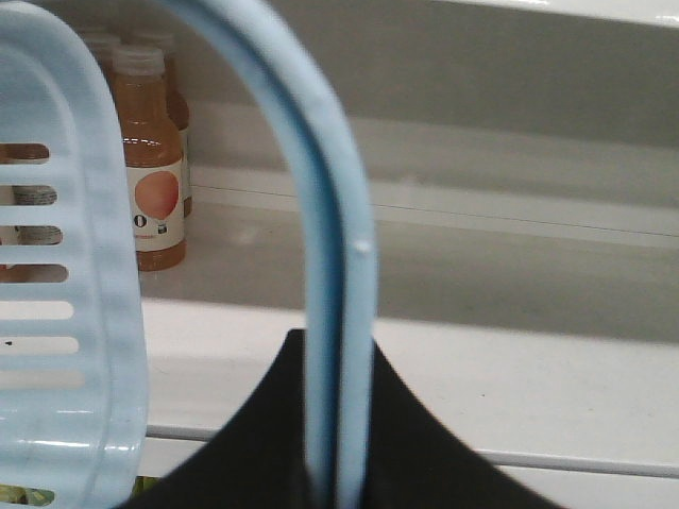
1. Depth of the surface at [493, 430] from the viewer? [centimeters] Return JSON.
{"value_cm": 38.1}
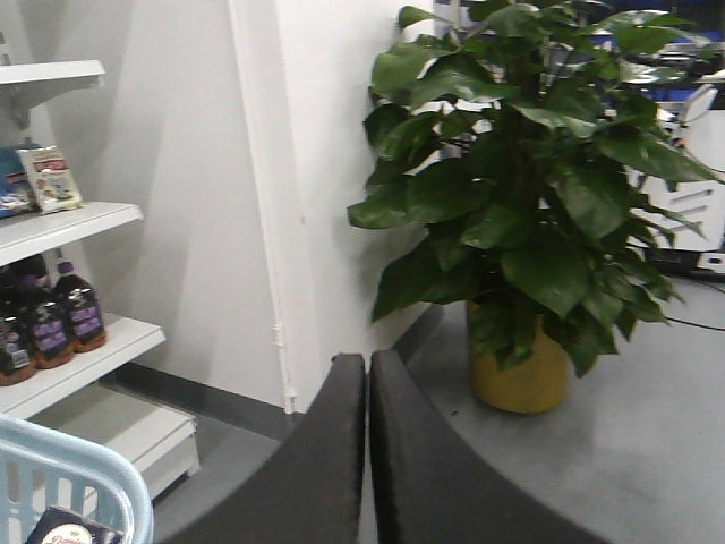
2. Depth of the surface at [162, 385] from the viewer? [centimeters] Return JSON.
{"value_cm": 178.4}
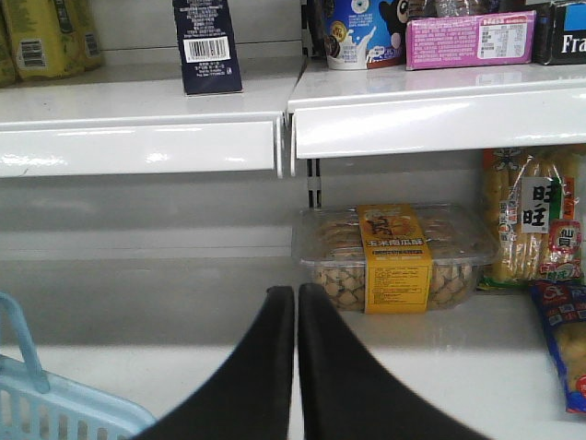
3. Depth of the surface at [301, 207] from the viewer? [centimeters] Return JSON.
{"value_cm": 67.2}
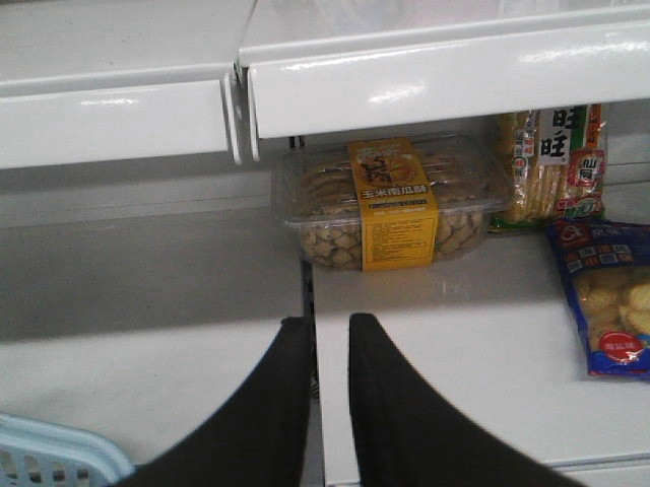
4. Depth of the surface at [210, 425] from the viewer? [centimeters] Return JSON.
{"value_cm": 7.3}
